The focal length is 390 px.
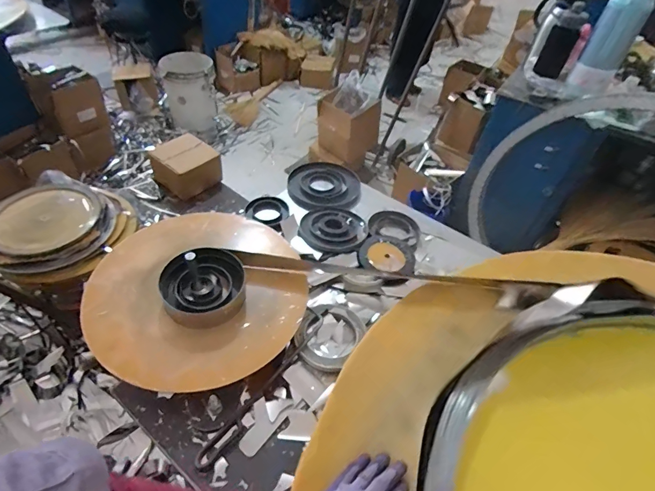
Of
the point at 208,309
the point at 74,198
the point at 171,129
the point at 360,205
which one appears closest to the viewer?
the point at 208,309

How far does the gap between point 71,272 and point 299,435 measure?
3.105ft

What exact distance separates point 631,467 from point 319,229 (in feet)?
2.550

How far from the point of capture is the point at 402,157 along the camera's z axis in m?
2.003

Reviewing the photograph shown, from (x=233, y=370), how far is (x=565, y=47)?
1573mm

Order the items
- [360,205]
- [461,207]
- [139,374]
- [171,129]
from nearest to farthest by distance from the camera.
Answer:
[139,374], [360,205], [461,207], [171,129]

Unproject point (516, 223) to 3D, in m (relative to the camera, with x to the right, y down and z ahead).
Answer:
(0.813, -0.094, 1.753)

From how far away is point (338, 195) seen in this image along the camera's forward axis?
3.306 ft

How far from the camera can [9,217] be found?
3.848ft

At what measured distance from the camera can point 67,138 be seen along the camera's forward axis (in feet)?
6.350

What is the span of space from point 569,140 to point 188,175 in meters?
1.553

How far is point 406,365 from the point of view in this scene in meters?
0.635

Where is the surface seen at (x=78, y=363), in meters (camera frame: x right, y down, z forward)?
(-0.927, 0.439, 1.365)

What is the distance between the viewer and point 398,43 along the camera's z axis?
201.2 centimetres

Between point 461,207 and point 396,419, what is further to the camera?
point 461,207

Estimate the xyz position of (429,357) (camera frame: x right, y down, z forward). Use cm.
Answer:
(16.2, 18.2, 64.2)

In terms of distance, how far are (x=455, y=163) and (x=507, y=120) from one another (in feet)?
1.578

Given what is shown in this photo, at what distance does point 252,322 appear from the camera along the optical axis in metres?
0.658

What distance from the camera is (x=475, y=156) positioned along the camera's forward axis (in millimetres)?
1734

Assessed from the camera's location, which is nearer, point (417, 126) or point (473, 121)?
point (473, 121)

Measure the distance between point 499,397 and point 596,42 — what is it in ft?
3.999

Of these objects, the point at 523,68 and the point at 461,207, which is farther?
the point at 461,207

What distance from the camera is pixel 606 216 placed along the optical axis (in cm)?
187.7
